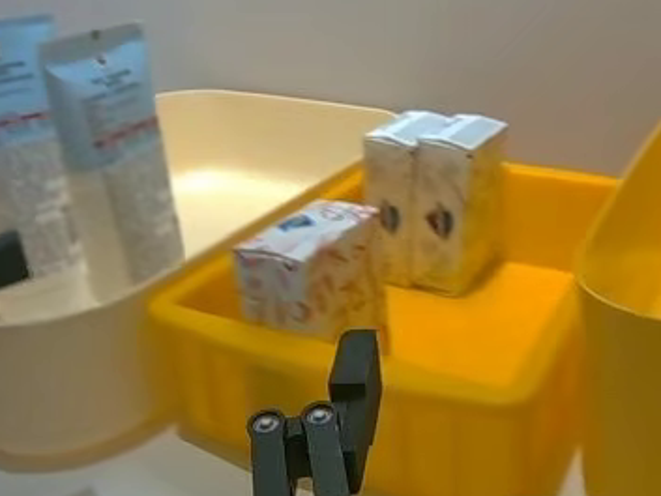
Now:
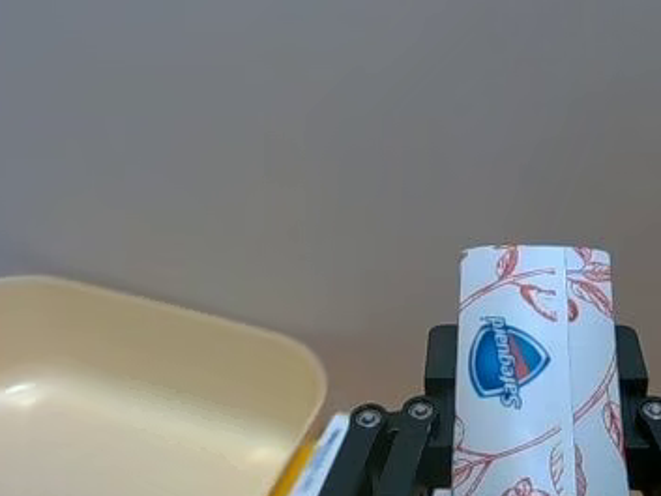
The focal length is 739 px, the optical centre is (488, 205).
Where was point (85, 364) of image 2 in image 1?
[244, 159]
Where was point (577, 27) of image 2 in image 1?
out of view
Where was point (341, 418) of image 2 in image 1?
[412, 113]
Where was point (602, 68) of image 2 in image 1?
out of view
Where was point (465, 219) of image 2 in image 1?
out of view
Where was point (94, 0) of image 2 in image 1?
out of view
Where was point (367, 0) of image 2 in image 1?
out of view
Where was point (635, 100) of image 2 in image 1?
out of view
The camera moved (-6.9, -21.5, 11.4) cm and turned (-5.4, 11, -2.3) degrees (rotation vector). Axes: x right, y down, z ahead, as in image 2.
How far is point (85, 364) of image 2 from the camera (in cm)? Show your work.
In image 1: (244, 159)
Lens distortion: small
With the camera's turn undone = (244, 159) rotated by (5.4, -11, 2.3) degrees = (73, 67)
Disparity in y = 67 - 364 = -297 px
Pixels from centre = 67 - 205 = -138 px
Depth = (focal length · move down - pixels from centre · move ahead) / disparity = (739 · (-21.5) - (-138) · 11.4) / (-297) = (-15888.5 - (-1573.2)) / (-297) = -14315.3 / (-297) = 48.2 cm
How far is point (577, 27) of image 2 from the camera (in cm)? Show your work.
In image 1: out of view, so can't triangulate
Depth by eye ≈ 32.5 cm
